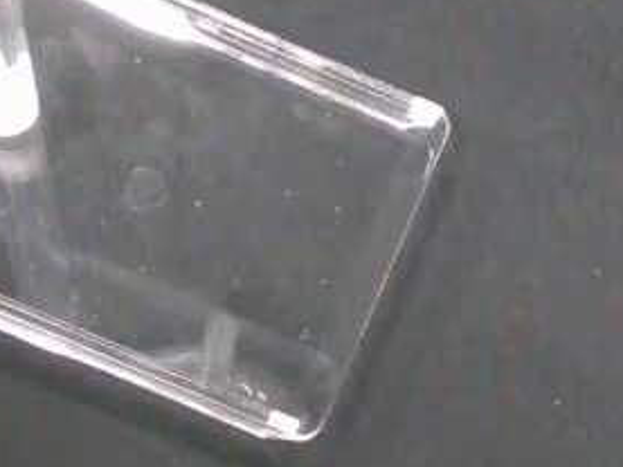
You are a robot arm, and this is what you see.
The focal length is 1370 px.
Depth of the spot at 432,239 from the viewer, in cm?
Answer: 34.4
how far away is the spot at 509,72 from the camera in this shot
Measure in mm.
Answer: 366
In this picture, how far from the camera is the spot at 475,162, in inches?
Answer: 13.9
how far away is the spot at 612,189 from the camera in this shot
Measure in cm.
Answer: 35.5
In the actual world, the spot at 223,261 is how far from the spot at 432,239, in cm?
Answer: 5.3
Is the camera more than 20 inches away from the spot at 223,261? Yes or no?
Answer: No
